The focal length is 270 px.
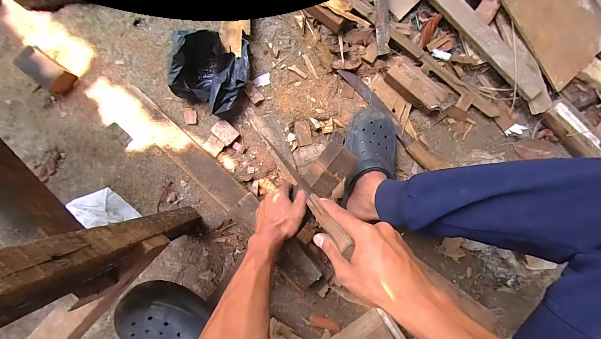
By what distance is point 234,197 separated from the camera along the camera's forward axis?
1.950ft

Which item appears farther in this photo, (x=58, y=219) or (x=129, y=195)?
(x=129, y=195)

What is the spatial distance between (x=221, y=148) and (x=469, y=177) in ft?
1.614

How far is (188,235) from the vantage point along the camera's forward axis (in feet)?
2.038

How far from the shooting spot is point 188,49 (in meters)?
0.607

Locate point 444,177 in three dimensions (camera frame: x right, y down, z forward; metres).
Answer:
(0.231, 0.012, 0.427)

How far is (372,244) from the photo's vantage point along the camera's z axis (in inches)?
10.98

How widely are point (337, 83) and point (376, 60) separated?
11.6 cm

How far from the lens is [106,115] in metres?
0.624

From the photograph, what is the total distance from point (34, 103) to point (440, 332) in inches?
35.01

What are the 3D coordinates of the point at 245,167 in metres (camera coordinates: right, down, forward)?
(-0.131, -0.004, 0.634)

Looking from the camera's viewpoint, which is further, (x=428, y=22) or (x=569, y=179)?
(x=428, y=22)

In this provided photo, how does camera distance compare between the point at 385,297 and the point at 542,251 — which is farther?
the point at 542,251

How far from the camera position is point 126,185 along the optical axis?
618 millimetres

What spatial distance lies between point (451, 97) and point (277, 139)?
45.0cm

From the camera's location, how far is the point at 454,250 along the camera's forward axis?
64.4cm

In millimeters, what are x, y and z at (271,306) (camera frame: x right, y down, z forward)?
(-67, 316, 618)

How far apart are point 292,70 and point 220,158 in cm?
27.7

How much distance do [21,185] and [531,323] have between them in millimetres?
618

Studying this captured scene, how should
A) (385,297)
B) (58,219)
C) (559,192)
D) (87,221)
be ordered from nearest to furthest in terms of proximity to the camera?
(385,297) → (559,192) → (58,219) → (87,221)

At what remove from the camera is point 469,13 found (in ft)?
2.048

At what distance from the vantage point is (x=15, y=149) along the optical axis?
614 millimetres

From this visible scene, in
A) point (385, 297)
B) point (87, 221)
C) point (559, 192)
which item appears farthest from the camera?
point (87, 221)
